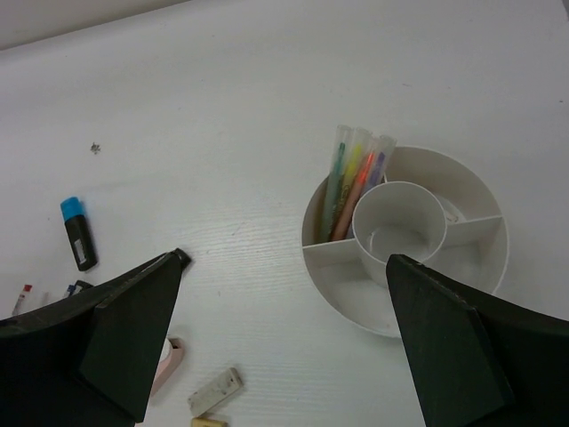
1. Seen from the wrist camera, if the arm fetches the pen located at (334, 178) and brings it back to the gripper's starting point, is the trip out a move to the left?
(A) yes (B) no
(B) no
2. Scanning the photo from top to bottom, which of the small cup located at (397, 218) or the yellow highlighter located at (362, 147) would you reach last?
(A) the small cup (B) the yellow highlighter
(A) the small cup
